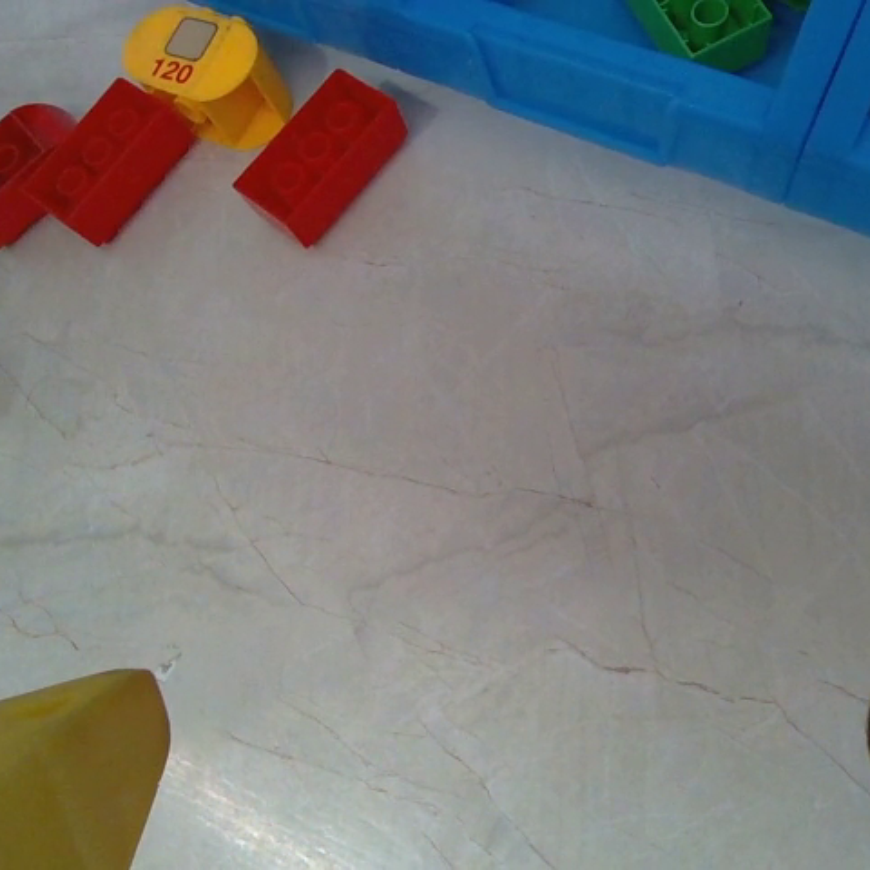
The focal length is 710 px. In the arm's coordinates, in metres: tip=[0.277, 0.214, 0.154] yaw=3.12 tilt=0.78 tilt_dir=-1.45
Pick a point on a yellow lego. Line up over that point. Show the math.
Yellow lego: at (196, 58)
Spot straight below the gripper: (579, 681)
Gap right in the image ≈ -0.139 m
Gap up in the image ≈ 0.236 m
Image right, in the arm's axes = (cos(yaw), sin(yaw)) = (cos(3.12), sin(3.12)) = (-1.000, 0.022)
Image up, in the arm's axes = (-sin(yaw), cos(yaw)) = (-0.022, -1.000)
Move = gap right × image right + gap up × image up = -0.139 × (-1.000, 0.022) + 0.236 × (-0.022, -1.000) = (0.134, -0.239) m
New position = tip + move = (0.277, 0.214) + (0.134, -0.239) = (0.411, -0.025) m
Length of the move = √(0.134² + (-0.239)²) = 0.274 m
Lined up before moving (within 0.02 m)? 0.274 ≥ 0.02, so no
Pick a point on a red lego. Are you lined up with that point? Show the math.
Red lego: at (350, 127)
Spot straight below the gripper: (579, 681)
Gap right in the image ≈ -0.076 m
Gap up in the image ≈ 0.201 m
Image right, in the arm's axes = (cos(yaw), sin(yaw)) = (cos(3.12), sin(3.12)) = (-1.000, 0.022)
Image up, in the arm's axes = (-sin(yaw), cos(yaw)) = (-0.022, -1.000)
Move = gap right × image right + gap up × image up = -0.076 × (-1.000, 0.022) + 0.201 × (-0.022, -1.000) = (0.072, -0.203) m
New position = tip + move = (0.277, 0.214) + (0.072, -0.203) = (0.349, 0.011) m
Length of the move = √(0.072² + (-0.203)²) = 0.215 m
Lined up (within 0.02 m)? 0.215 ≥ 0.02, so no
